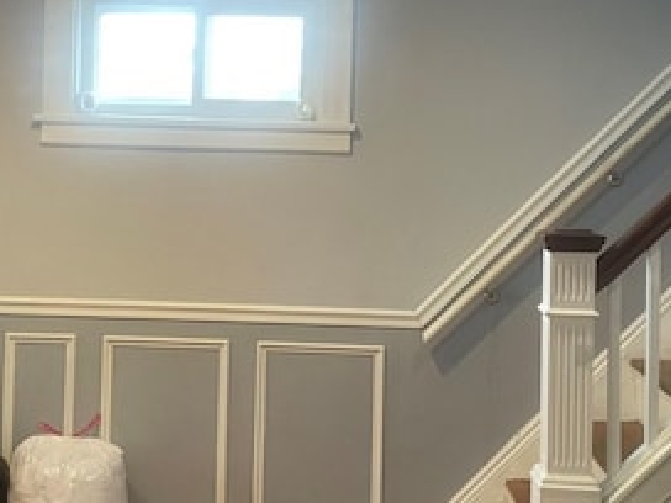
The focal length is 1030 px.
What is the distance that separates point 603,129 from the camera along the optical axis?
3.58 m

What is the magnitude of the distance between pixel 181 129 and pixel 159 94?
18cm

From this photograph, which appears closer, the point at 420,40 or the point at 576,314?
the point at 576,314

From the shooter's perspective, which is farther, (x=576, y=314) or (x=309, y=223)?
(x=309, y=223)

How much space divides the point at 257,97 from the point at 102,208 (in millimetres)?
673

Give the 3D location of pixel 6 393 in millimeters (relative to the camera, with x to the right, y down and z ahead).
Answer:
(-1159, 497, 3595)

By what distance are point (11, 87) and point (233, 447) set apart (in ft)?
4.87

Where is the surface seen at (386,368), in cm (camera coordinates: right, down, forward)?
(17, 40, 361)

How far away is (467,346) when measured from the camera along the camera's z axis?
361cm

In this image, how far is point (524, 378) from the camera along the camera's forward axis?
142 inches

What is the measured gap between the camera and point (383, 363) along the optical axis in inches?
142

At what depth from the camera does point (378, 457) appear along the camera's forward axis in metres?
3.62

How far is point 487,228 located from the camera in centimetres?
360

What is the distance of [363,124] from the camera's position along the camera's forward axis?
11.7 feet

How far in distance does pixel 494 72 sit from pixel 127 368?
164 cm

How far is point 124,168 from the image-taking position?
3.57m

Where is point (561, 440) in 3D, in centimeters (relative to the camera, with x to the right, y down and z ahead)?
(57, 48, 271)

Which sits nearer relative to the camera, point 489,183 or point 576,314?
point 576,314

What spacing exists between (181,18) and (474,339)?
152cm

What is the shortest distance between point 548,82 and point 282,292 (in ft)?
3.84

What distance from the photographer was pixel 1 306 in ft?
11.8
